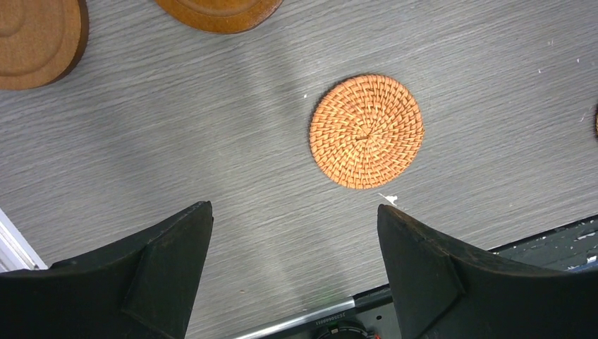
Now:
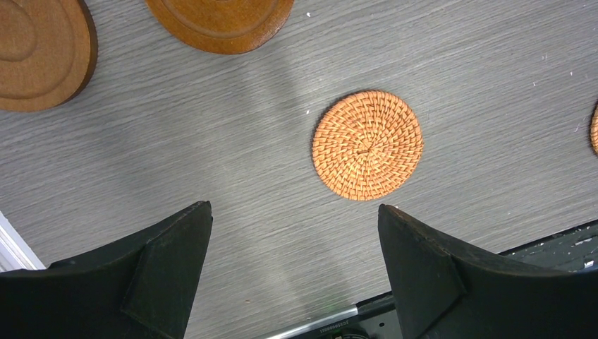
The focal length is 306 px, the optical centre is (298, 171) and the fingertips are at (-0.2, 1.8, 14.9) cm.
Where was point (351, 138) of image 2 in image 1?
[350, 123]
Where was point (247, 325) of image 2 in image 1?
[241, 315]
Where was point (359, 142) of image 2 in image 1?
[357, 128]
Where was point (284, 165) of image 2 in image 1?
[280, 151]
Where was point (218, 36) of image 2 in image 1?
[214, 14]
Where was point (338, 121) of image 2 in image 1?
[337, 105]
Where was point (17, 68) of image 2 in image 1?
[4, 43]
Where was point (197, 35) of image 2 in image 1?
[191, 12]
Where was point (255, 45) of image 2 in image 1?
[252, 24]
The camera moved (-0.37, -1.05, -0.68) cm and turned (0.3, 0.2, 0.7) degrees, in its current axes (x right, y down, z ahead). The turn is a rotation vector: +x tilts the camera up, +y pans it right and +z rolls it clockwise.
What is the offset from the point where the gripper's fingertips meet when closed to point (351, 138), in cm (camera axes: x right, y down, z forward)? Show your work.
Same point in image 1: (350, 123)
Lens distortion: small
Without the rotation = (350, 123) rotated by (-0.3, -0.2, -0.7) degrees = (348, 124)
Parallax in y = 124 - 138 = -14 px
Pixels from centre = 124 - 171 = -47 px
Depth = (focal length × move down - pixels from centre × move ahead) / parallax = (306 × (-1.05) - (-47) × (-0.68)) / (-14) = (-321.3 - 31.96) / (-14) = -353.26 / (-14) = 25.2 cm
Right of the camera = (x - centre x) × depth / focal length = (351 - 298) × 25.2 / 306 = 4.4 cm
Down from the camera = (y - centre y) × depth / focal length = (138 - 171) × 25.2 / 306 = -2.7 cm
Offset = (right, down, depth) - fingertips = (4.4, -2.7, 25.2) - (-0.2, 1.8, 14.9) = (4.6, -4.5, 10.3) cm
Would closing now pinch that exact spot? no
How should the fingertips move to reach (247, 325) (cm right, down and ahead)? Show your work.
Same point in image 1: (241, 315)
Lens distortion: small
Without the rotation = (241, 315) rotated by (-0.3, -0.2, -0.7) degrees = (242, 318)
Parallax in y = 318 - 325 = -7 px, too small to triangulate
Depth ≈ 32.9 cm
Right of the camera ≈ -5.6 cm
Down from the camera ≈ 16.7 cm
Offset = (right, down, depth) - fingertips = (-5.6, 16.7, 32.9) - (-0.2, 1.8, 14.9) = (-5.4, 14.9, 18.0) cm
Would closing now pinch that exact spot? no
